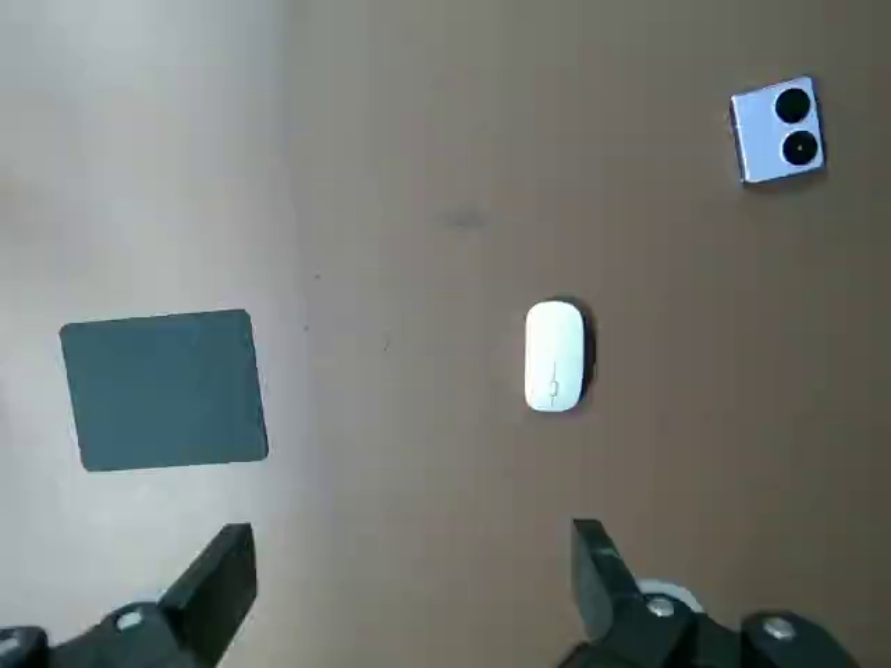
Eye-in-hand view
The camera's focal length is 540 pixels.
Operator: How do I reposition the tool tip sideways and up or down so it's aimed at the white mouse (inches)? Format: JSON Count left and up as positive.
Robot: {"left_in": -4, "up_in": 1}
Operator: What is the projected distance from the fingertips to the white mouse along the approach direction (inches)? Format: JSON
Robot: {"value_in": 15}
